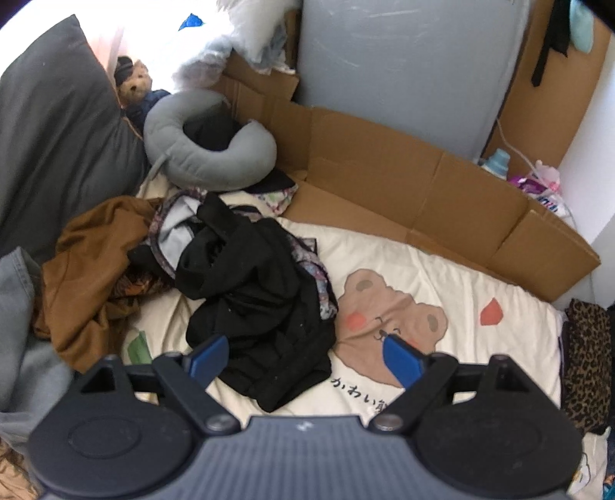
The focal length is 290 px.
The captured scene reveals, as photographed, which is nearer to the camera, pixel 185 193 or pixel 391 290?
pixel 185 193

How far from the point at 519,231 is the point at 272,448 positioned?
0.66 metres

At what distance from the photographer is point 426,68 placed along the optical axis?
16.72 inches

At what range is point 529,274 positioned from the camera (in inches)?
21.86

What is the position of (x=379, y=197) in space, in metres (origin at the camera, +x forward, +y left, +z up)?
(0.647, -0.171, 0.169)

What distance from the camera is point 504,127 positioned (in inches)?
23.71

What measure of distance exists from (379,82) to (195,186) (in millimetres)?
423

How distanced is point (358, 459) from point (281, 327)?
15.38 inches

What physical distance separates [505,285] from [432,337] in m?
0.27

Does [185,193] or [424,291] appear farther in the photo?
[424,291]

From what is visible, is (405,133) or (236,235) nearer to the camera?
(236,235)

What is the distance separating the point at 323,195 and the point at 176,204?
394mm

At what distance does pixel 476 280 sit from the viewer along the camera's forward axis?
0.58m

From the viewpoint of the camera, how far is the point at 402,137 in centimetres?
52.3

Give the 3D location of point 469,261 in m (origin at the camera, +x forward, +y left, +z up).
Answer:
(0.631, -0.404, 0.018)

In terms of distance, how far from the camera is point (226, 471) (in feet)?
0.14

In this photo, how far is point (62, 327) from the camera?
0.28 meters

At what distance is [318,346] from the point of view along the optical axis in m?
0.42

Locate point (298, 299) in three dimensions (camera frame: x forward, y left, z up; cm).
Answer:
(43.7, 1.3, -4.6)

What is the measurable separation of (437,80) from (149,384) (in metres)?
0.62

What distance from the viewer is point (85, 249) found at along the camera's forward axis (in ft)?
1.29
